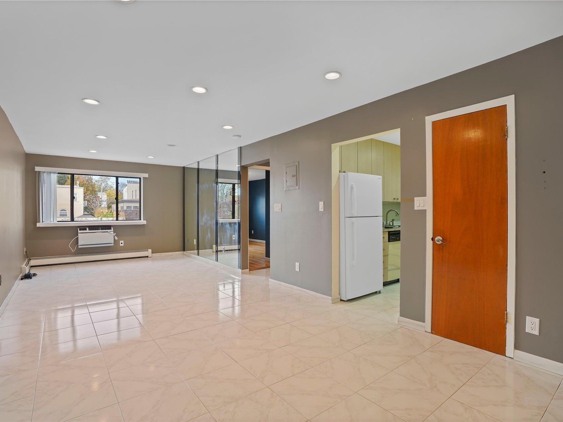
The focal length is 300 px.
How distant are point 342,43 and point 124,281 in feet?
15.8

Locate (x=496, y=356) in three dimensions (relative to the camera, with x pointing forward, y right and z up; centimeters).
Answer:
(236, 171, -116)

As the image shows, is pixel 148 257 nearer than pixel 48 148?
No

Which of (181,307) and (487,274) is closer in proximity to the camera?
(487,274)

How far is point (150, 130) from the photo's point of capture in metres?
4.56

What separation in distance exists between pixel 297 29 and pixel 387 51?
77 cm

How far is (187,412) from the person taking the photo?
173 centimetres

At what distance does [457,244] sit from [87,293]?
15.5 ft

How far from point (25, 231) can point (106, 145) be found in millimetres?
2615

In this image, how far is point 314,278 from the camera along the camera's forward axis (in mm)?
4113

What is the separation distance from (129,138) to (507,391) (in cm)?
566

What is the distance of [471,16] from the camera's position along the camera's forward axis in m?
1.90

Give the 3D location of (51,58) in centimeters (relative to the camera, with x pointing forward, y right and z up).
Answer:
(242, -185, 123)

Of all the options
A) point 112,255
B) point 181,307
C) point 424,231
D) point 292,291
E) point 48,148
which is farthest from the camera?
point 112,255

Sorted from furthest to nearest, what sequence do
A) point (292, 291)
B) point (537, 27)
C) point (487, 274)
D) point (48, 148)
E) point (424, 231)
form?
1. point (48, 148)
2. point (292, 291)
3. point (424, 231)
4. point (487, 274)
5. point (537, 27)

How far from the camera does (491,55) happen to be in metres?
2.34

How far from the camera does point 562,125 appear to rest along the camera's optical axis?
6.89 ft

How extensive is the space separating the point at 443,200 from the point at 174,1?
2601 mm

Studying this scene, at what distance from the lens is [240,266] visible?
227 inches

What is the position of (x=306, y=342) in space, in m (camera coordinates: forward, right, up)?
(2.64, 0.22, -1.17)

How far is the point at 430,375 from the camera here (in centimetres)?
209

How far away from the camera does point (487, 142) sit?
2.46m

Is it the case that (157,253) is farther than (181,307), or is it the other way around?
(157,253)
